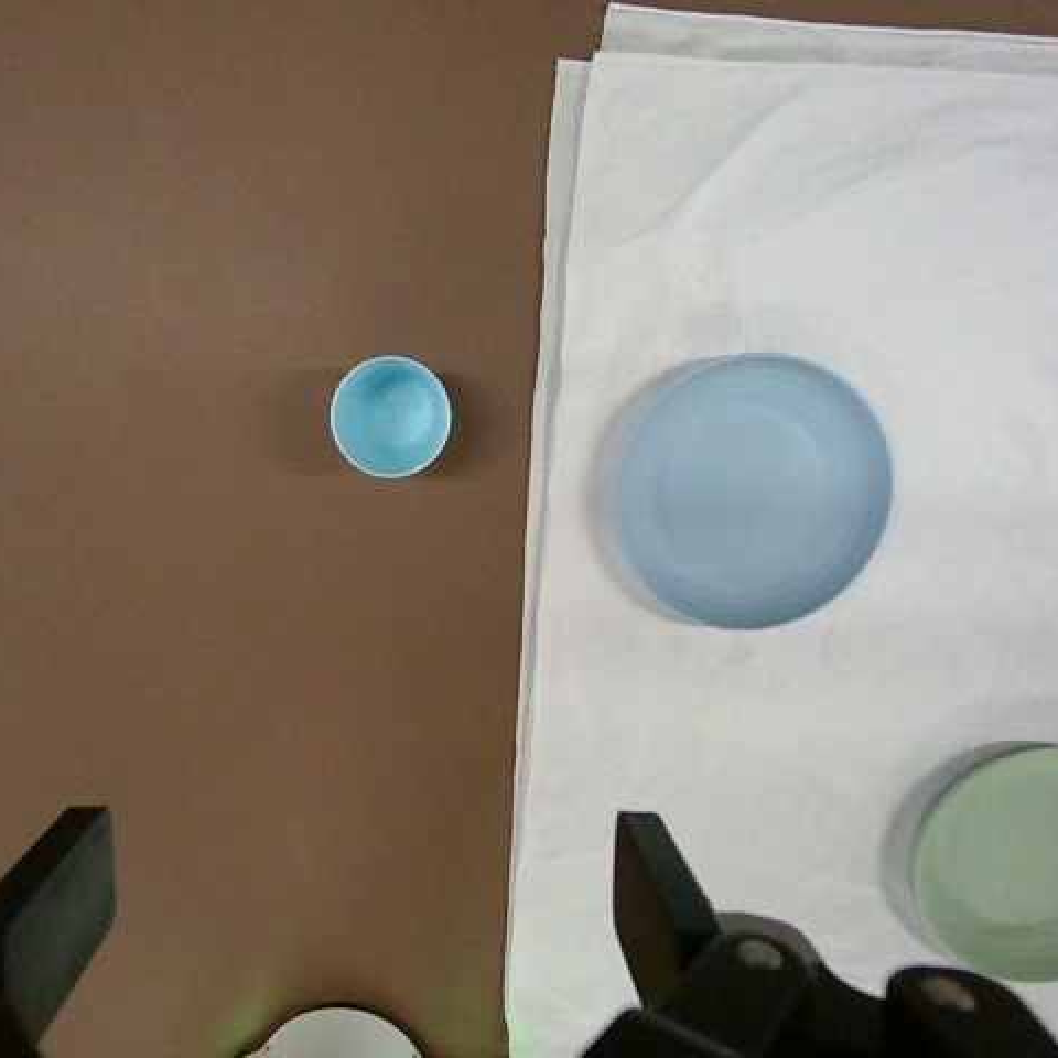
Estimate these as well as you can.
Quick check: width of the blue plate near <754, 468>? A rough figure will do. Answer in a sentence. Edge to edge, the blue plate near <754, 468> spans 20 cm.
